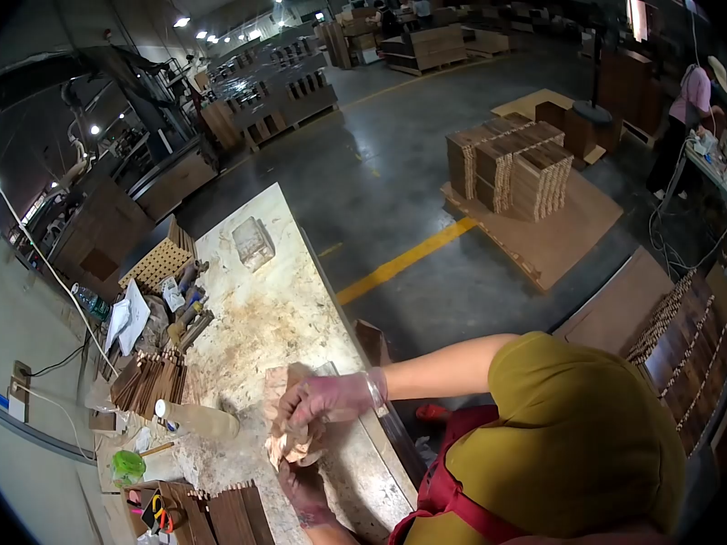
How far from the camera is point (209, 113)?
4549 mm

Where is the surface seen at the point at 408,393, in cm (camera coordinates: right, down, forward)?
(6.0, 15.9, 34.1)

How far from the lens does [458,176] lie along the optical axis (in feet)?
5.762

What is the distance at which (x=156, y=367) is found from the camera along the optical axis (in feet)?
2.136

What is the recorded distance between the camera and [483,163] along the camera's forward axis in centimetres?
152.5

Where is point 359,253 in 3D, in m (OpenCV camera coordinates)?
(-0.027, -0.129, 1.929)

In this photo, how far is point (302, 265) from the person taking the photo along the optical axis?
32.64 inches

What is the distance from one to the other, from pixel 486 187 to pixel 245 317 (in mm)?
1594

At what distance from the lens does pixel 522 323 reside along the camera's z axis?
4.425ft

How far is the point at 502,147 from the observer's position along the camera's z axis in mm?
1451

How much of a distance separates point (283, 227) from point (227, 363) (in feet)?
1.661

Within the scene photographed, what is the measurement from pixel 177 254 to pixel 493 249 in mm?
1727

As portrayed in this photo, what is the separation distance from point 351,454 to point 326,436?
0.066m

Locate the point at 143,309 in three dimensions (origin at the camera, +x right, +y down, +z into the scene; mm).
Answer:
(-808, 145, 786)

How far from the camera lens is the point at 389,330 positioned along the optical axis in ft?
5.319

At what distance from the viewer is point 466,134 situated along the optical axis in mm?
1569

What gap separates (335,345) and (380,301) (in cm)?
106.9
